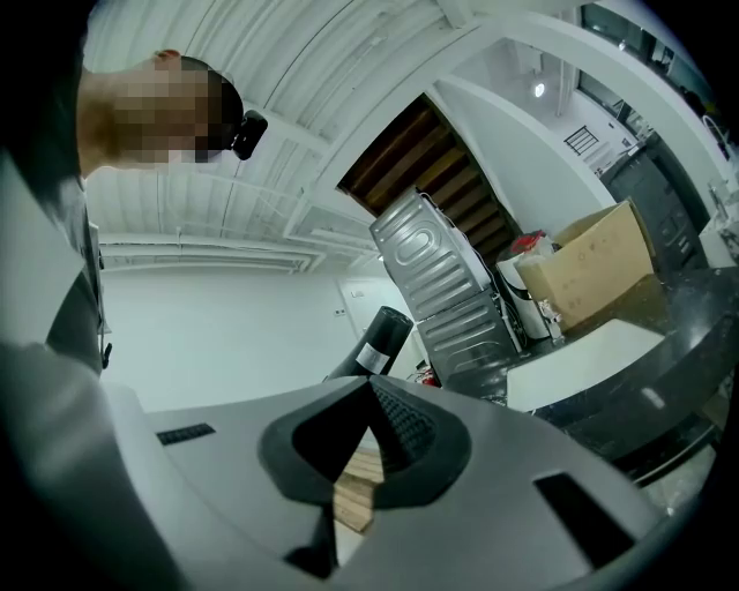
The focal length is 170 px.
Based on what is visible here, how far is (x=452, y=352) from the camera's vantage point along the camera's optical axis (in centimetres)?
98.6

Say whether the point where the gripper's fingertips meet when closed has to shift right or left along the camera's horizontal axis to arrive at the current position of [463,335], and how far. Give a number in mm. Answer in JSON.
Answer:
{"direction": "right", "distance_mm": 552}

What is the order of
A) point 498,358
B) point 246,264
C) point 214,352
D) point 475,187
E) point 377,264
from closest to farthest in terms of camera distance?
point 498,358 → point 214,352 → point 475,187 → point 246,264 → point 377,264

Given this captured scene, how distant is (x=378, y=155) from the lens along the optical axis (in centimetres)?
149.1

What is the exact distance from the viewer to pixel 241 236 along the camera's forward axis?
1906 mm

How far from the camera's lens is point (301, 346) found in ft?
7.004

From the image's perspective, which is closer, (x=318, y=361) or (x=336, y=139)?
(x=336, y=139)

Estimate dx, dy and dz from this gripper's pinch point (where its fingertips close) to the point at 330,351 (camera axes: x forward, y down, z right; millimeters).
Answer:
(2280, 803, -566)

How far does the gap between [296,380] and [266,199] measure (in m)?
2.129

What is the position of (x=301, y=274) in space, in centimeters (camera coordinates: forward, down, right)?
(266.8, -28.1, -110.0)

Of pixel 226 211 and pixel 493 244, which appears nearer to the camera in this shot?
pixel 226 211

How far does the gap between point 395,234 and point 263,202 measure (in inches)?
61.98

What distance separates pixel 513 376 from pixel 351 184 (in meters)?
2.084

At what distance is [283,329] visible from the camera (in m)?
2.078

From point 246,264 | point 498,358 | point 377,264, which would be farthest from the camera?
point 377,264

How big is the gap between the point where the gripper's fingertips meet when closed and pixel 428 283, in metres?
1.041

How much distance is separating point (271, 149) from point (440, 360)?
7.154 ft

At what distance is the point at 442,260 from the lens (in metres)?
1.007

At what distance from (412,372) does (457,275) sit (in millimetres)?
2955

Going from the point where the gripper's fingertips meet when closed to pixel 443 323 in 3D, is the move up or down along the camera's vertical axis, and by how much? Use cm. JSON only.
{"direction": "down", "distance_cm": 14.5}

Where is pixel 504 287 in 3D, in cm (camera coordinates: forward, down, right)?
(148.3, -3.7, 131.7)

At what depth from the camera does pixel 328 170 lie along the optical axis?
55.38 inches

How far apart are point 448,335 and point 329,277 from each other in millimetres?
2425

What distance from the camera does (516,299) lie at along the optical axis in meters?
1.281

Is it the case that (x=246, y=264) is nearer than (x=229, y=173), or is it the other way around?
(x=229, y=173)

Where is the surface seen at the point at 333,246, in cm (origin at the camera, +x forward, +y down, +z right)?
(271.4, -72.7, -60.6)

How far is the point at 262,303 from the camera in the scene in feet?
6.701
